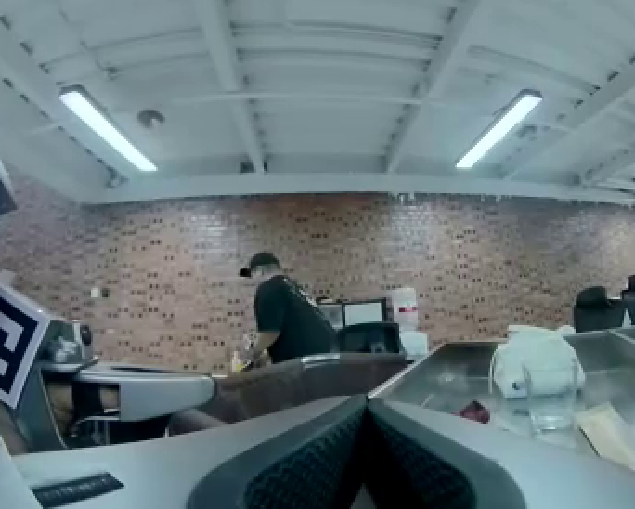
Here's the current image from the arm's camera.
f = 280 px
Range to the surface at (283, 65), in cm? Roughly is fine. 226 centimeters.
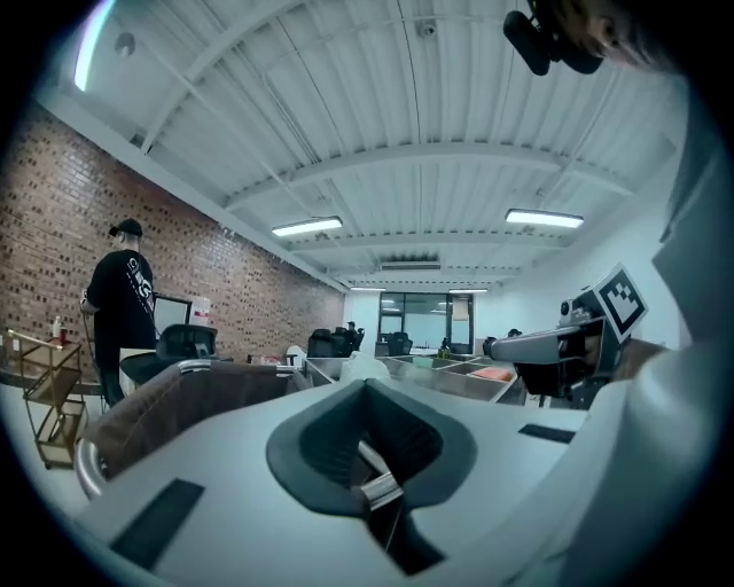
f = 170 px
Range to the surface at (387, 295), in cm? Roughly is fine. 504 centimeters.
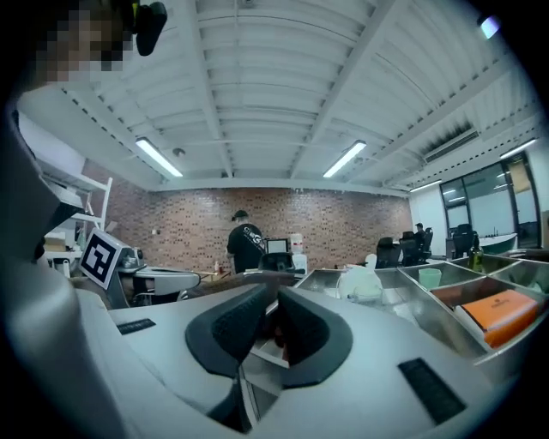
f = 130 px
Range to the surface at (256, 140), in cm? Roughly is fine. 219 centimeters.
